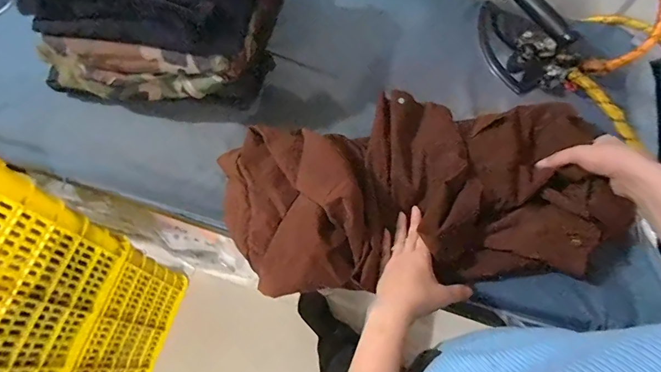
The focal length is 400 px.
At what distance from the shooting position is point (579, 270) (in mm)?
543

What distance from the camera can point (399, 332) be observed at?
1.524 ft

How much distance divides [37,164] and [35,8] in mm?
278

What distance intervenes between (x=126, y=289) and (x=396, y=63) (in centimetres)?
84.4

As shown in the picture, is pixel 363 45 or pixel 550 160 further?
pixel 363 45

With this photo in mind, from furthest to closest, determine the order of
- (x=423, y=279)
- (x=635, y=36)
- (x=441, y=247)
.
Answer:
(x=635, y=36) → (x=441, y=247) → (x=423, y=279)

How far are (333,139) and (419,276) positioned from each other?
225 millimetres

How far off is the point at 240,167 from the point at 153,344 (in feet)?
3.186

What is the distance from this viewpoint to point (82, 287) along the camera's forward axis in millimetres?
819

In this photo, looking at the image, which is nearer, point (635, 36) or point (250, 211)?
point (250, 211)

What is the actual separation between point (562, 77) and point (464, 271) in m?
0.401

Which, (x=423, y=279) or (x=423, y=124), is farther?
(x=423, y=124)

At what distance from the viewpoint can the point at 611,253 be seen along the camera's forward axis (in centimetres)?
57.2

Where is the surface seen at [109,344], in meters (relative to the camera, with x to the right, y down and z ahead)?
(-0.561, 0.402, 0.990)

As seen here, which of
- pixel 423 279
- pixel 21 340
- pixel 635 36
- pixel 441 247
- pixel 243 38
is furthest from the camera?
pixel 635 36

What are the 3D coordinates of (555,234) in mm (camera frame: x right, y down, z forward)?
(298, 64, 546)

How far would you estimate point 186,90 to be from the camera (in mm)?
613

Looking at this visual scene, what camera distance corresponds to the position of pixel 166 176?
645 mm

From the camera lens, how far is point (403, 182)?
1.966ft

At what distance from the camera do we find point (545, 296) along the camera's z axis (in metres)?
0.554

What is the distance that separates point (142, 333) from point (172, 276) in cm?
17.9

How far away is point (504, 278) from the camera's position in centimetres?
55.6

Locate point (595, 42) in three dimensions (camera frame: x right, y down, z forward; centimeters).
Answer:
(51.3, -27.9, 79.7)
